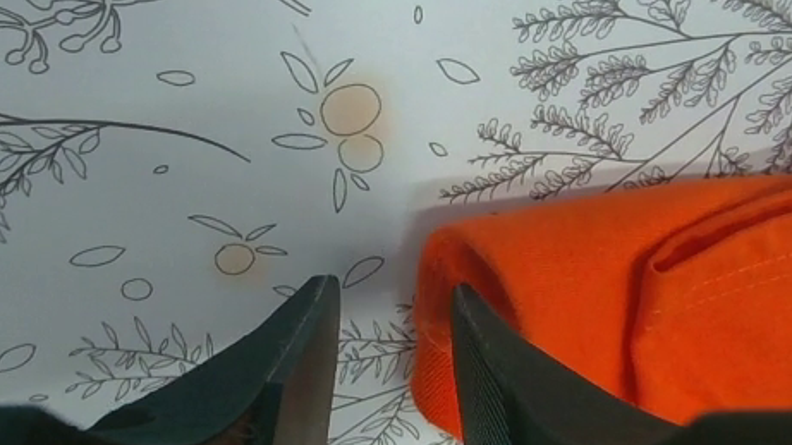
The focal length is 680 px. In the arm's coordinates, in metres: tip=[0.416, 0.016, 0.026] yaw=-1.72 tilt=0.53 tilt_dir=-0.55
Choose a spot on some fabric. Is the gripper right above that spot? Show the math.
Fabric: at (731, 292)
Where the gripper would land: (379, 271)
Offset right in the picture ~ 0.083 m
Offset up in the picture ~ -0.006 m
Picture right, in the arm's axes = (cos(yaw), sin(yaw)) = (cos(-1.72), sin(-1.72)) = (-0.149, -0.989)
Picture up, in the arm's axes = (-sin(yaw), cos(yaw)) = (0.989, -0.149)
Move = offset right * picture right + offset up * picture up = 0.083 * (-0.149, -0.989) + (-0.006) * (0.989, -0.149) = (-0.018, -0.081) m
Target = tip + move = (0.416, 0.016) + (-0.018, -0.081) = (0.398, -0.065) m
Distance to move = sqrt((-0.018)**2 + (-0.081)**2) = 0.083 m
Lined up (within 0.02 m)? 0.083 >= 0.02, so no
